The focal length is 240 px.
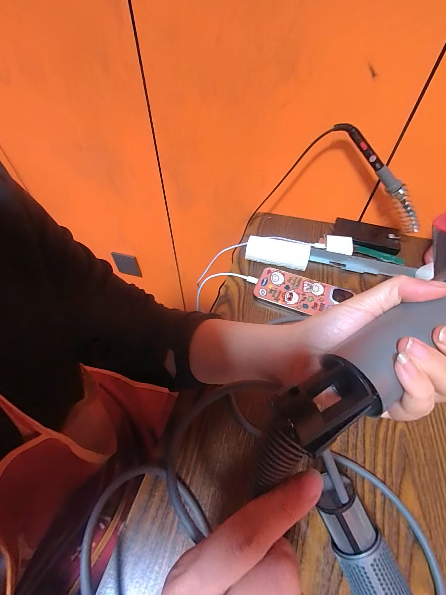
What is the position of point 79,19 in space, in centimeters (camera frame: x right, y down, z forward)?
(-23.0, -44.6, 38.6)

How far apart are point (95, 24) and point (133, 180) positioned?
272 millimetres

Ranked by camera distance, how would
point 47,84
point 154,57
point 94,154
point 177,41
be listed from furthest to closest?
point 94,154, point 47,84, point 154,57, point 177,41

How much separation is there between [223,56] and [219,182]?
20.7 centimetres

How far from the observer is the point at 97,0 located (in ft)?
1.176

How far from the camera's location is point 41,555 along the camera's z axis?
25.1 centimetres

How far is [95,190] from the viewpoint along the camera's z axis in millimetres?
640

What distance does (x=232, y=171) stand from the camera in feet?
1.686

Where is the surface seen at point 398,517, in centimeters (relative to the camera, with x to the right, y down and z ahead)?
(15.4, 19.3, 21.2)

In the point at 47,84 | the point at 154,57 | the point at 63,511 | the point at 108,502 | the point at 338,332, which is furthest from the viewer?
the point at 47,84

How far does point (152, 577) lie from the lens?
18.9cm

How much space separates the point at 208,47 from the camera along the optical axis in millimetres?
367

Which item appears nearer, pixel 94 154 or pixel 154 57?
pixel 154 57

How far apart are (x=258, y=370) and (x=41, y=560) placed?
0.314 m

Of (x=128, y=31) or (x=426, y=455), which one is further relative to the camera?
(x=128, y=31)

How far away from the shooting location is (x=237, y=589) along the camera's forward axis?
0.335ft

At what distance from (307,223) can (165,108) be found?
1.222ft

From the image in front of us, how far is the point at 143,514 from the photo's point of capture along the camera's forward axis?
21.5cm

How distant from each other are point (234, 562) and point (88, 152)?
74.1 centimetres

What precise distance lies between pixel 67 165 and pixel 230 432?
0.700m

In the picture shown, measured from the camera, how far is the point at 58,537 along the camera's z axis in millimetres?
263

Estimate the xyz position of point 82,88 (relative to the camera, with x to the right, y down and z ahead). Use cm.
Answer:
(-28.0, -41.6, 47.9)

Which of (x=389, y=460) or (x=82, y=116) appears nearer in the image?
(x=389, y=460)
